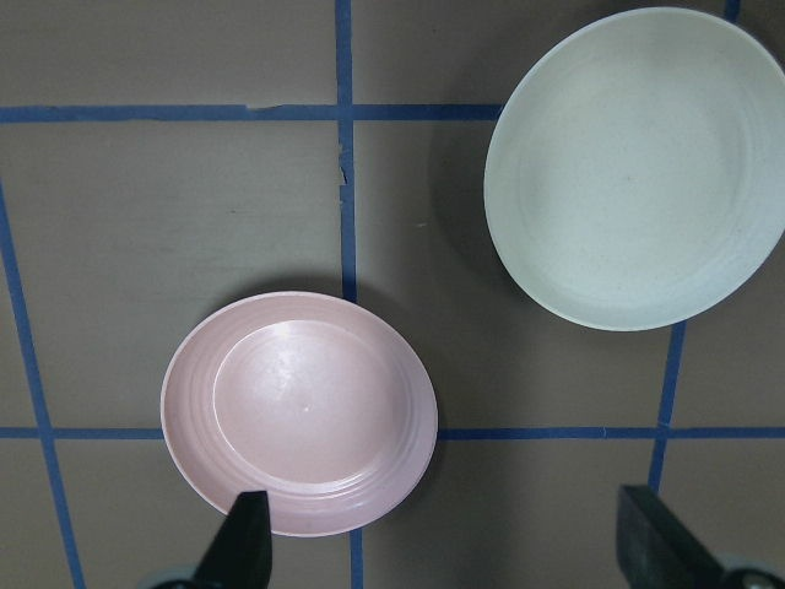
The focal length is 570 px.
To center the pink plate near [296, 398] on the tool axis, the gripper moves 90 mm to the left and 52 mm down.
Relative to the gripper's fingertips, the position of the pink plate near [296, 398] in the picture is higher.
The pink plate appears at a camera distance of 443 mm.
